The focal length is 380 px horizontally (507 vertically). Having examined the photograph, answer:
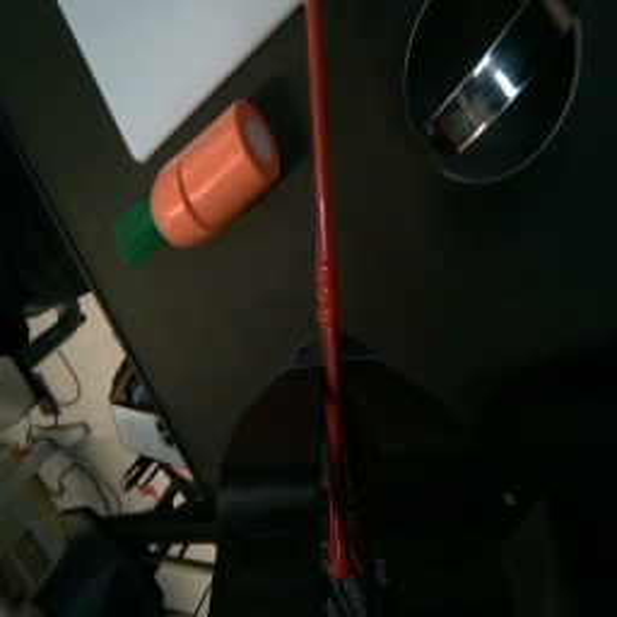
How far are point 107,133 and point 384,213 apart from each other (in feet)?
0.606

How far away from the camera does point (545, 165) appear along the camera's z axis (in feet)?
0.514

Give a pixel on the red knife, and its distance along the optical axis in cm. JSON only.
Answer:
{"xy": [326, 292], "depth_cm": 10.4}

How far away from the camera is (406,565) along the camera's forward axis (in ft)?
0.221

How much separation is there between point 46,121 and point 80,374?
1594 mm

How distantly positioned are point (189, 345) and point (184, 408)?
0.183 ft

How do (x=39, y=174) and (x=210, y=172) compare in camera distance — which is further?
(x=39, y=174)

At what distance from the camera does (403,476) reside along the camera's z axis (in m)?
0.071

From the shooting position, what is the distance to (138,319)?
0.302 m

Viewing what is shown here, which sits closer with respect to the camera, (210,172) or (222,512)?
(222,512)

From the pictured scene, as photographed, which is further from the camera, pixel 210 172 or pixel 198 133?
pixel 198 133

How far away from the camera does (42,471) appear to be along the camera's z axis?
6.871 ft

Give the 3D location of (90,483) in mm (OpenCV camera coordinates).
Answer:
(-1142, 674, 1932)

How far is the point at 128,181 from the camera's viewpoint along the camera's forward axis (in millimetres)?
252

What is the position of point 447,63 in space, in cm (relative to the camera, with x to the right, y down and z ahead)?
(5.7, -7.7, 15.6)

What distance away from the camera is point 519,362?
0.193 meters

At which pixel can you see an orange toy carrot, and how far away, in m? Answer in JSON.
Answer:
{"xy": [213, 174], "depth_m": 0.181}

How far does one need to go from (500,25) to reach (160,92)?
17.4cm

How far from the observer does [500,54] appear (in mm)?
116
